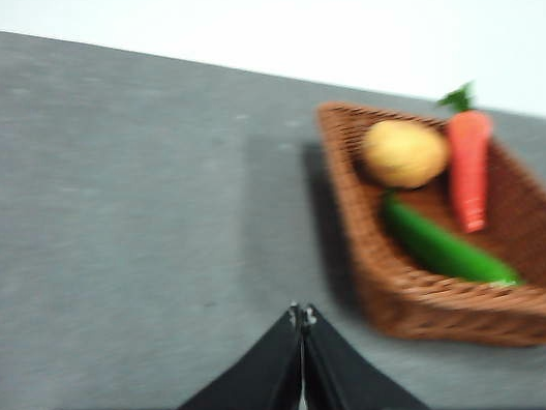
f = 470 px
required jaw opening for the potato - 84 mm.
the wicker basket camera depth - 255 mm.
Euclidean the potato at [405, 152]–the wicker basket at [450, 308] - 197 mm.
